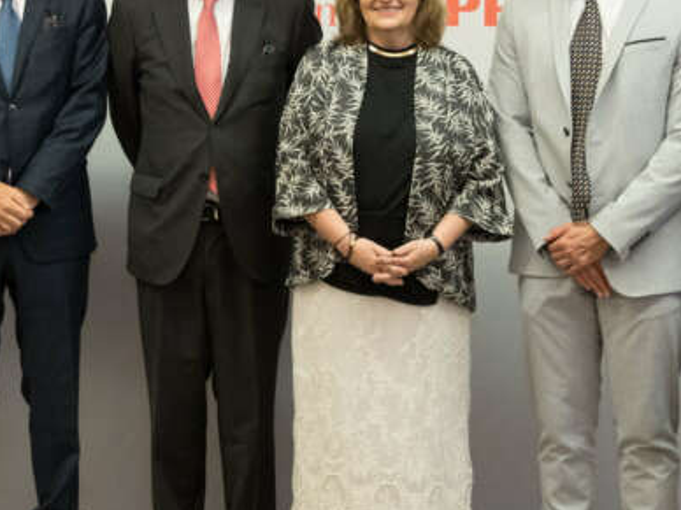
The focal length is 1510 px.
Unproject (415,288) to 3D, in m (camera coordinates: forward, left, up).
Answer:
(3.55, -0.17, -0.08)

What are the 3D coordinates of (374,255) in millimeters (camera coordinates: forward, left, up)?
(3488, -78, 1)

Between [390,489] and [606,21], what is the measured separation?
4.04 ft

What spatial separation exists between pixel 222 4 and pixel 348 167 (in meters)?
0.67

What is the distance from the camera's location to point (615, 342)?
3.68 metres

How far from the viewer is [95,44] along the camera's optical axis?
393 cm

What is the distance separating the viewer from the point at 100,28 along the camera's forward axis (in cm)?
396

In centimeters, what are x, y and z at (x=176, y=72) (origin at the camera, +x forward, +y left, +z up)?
(383, 42, 47)

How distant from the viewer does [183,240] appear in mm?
3821

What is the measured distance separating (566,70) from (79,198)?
1.28 m

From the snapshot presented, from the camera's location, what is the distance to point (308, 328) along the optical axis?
3651 mm

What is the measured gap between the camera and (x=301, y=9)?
392 centimetres

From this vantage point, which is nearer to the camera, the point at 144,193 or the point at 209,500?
the point at 144,193

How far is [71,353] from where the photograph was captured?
3.94 metres

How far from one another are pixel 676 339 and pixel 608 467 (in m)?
1.05

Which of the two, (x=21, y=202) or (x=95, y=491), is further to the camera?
(x=95, y=491)

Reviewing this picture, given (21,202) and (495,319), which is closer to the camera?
(21,202)

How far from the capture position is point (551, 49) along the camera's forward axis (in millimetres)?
3664

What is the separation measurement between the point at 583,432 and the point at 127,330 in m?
1.54

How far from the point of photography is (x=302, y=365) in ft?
12.0

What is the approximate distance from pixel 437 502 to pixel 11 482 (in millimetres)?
1650
